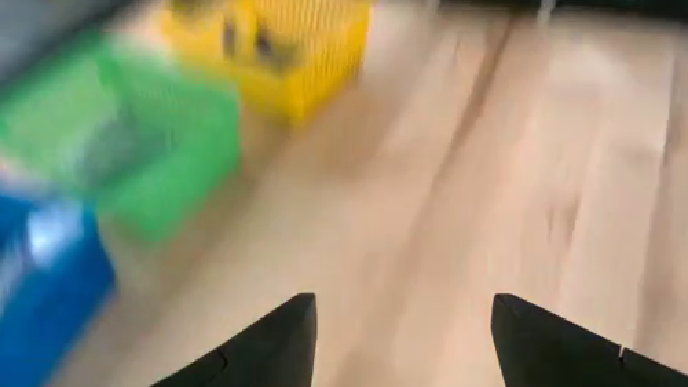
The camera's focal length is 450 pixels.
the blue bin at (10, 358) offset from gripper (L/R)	left: 0.178 metres
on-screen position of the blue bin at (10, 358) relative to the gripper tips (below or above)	below
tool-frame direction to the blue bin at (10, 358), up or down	down
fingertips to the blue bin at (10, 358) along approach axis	0.079 metres
